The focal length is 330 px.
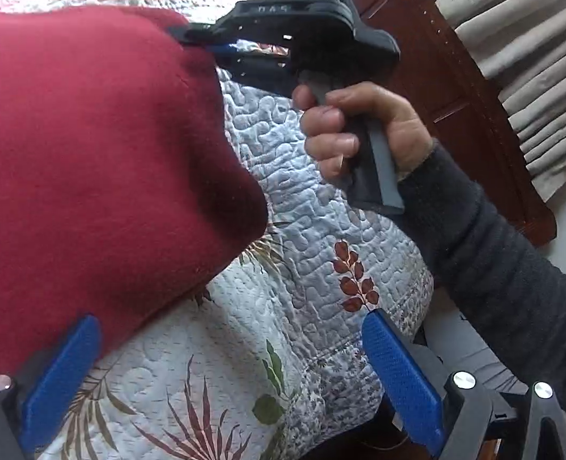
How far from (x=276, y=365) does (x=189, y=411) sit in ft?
0.436

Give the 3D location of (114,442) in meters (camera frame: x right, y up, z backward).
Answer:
(-0.097, -0.133, -0.150)

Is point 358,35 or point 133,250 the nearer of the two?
point 133,250

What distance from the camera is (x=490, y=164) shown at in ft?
2.652

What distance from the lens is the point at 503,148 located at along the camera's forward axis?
77.1 centimetres

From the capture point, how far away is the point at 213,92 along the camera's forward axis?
21.7 cm

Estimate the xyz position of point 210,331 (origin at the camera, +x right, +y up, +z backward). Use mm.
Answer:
(-57, -82, -249)

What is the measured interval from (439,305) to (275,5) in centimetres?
119.2

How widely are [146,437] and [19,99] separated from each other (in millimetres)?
214

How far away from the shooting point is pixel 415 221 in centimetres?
24.3

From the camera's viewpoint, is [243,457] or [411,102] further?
[411,102]

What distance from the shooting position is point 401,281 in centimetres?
45.2

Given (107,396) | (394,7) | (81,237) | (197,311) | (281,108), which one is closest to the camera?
(81,237)

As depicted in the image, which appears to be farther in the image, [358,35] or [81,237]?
[358,35]

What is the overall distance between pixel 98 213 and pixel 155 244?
1.40 inches

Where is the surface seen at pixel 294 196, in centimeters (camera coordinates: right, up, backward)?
(1.4, 3.9, -39.0)

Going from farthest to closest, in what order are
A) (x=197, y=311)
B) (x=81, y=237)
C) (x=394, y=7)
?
(x=394, y=7) → (x=197, y=311) → (x=81, y=237)

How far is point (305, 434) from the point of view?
13.76 inches

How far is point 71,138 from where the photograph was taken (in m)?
0.132

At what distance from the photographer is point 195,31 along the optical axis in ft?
0.643

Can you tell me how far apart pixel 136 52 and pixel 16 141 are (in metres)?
0.099

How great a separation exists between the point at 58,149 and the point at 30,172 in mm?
19

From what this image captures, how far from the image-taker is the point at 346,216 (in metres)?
0.418
